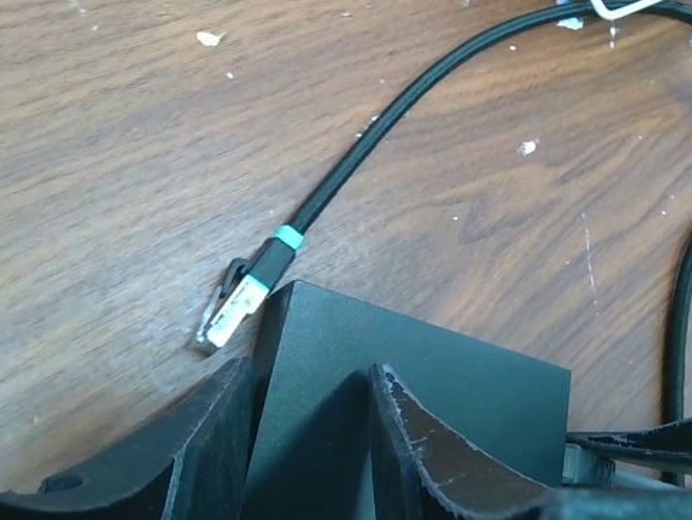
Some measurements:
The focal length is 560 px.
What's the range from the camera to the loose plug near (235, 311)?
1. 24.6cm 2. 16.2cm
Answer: 2. 16.2cm
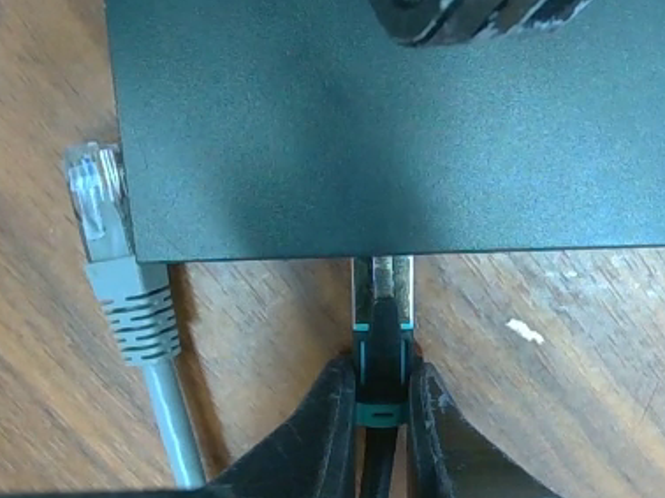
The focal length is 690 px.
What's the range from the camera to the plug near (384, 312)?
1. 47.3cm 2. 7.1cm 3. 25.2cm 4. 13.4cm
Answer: 4. 13.4cm
